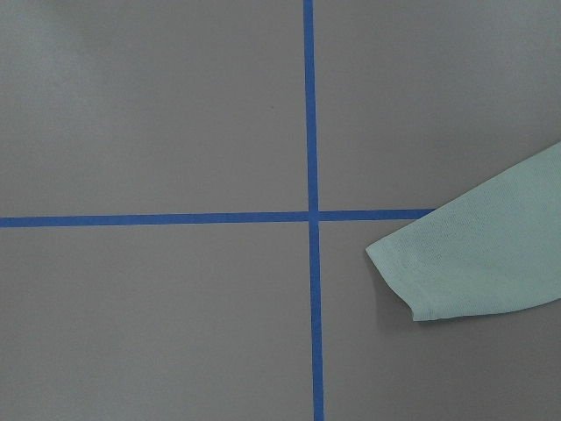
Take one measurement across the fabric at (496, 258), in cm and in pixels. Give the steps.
Actual span: about 12.3 cm
Endpoints: (463, 196), (524, 308)
Span in pixels = sqrt((524 - 463)^2 + (308 - 196)^2) = 128 px
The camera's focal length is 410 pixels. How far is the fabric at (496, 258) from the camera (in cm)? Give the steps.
Distance = focal length * actual span / span in pixels = 410 * 12.3 / 128 = 39.4 cm
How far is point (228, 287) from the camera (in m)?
0.402
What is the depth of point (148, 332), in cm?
39.8
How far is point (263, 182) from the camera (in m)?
0.410
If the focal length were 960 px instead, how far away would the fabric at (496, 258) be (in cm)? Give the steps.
Distance = focal length * actual span / span in pixels = 960 * 12.3 / 128 = 92.2 cm
